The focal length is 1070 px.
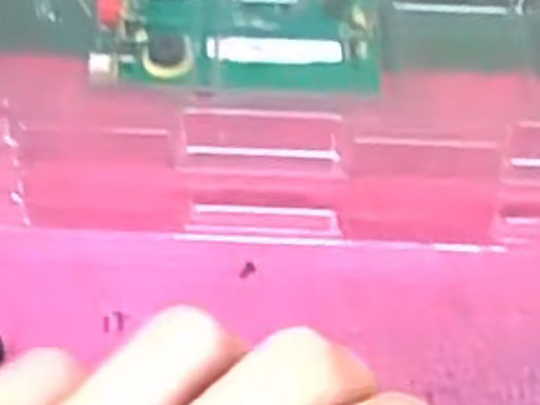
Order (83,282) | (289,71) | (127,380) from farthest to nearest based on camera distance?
(289,71), (83,282), (127,380)

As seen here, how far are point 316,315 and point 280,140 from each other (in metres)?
0.061

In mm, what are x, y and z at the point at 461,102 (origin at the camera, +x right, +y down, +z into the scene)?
(69, -36, 382)

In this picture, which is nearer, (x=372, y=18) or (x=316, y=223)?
(x=316, y=223)

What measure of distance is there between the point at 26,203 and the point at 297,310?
94 millimetres

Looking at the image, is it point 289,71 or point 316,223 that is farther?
point 289,71

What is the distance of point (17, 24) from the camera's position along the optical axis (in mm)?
390

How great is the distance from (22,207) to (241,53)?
0.097 meters

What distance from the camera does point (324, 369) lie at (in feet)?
0.614

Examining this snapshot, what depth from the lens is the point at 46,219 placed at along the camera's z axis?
13.43 inches

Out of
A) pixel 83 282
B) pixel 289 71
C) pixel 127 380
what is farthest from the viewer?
pixel 289 71

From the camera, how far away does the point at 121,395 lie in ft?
0.600

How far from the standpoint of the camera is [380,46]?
0.398 metres

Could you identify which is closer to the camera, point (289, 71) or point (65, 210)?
point (65, 210)

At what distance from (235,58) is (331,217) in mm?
73

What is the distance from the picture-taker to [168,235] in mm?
341

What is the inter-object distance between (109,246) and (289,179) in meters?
0.062

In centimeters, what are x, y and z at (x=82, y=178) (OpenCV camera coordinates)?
(-6.1, -0.8, 34.9)

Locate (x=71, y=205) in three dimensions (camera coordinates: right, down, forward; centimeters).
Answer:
(-6.4, 0.1, 34.4)

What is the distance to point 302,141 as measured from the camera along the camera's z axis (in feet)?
1.150

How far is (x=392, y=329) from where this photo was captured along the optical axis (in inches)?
12.85

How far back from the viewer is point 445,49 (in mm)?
395

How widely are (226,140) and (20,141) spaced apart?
0.227ft
